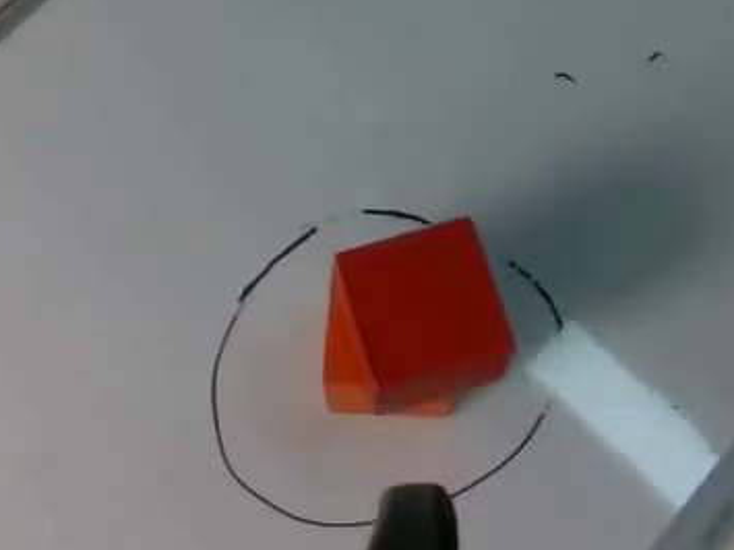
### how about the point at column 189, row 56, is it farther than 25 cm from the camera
Yes.

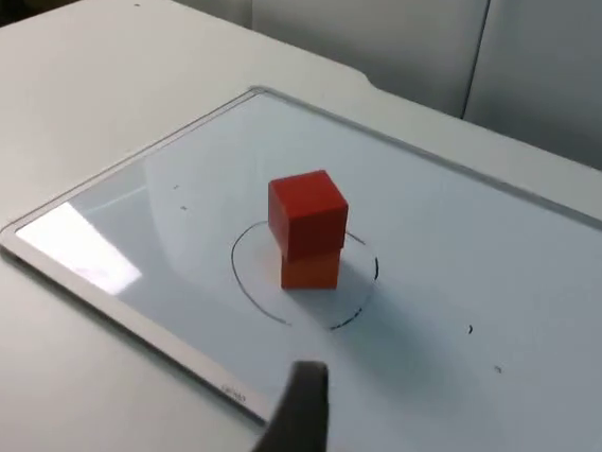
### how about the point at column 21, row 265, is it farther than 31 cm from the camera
Yes.

